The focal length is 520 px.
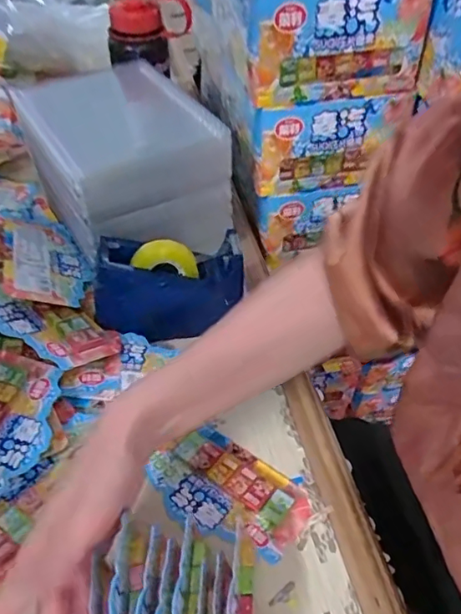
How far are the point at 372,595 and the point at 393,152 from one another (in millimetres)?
278

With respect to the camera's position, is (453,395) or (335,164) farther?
(335,164)

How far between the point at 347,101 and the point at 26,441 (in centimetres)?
41.1

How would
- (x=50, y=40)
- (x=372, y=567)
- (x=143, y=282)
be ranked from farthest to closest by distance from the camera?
(x=50, y=40)
(x=143, y=282)
(x=372, y=567)

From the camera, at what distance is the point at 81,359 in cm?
43.4

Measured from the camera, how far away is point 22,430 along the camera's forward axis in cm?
39.1

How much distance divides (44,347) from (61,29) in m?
0.575

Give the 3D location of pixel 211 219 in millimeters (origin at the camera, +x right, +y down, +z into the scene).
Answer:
(-19, -84, 547)

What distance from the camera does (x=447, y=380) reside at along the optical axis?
0.298 meters

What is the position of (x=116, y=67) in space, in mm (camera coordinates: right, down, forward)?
(-122, -251, 608)

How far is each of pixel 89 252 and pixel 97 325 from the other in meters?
0.069

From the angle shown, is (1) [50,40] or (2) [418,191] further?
(1) [50,40]

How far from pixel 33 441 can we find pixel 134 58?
0.434m

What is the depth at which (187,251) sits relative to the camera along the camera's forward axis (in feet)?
1.513

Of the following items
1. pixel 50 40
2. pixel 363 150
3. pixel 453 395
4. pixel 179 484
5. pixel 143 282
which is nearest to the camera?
pixel 453 395

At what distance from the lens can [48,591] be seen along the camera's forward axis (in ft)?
0.863

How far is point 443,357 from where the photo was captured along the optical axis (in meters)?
0.300

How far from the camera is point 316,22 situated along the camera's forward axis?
0.467 meters

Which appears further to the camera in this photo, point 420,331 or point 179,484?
point 179,484

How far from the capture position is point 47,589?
26.3 centimetres

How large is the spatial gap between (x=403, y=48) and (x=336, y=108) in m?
0.070

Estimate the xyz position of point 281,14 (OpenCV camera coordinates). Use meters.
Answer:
(0.041, -0.227, 0.456)

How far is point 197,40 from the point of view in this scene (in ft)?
2.468
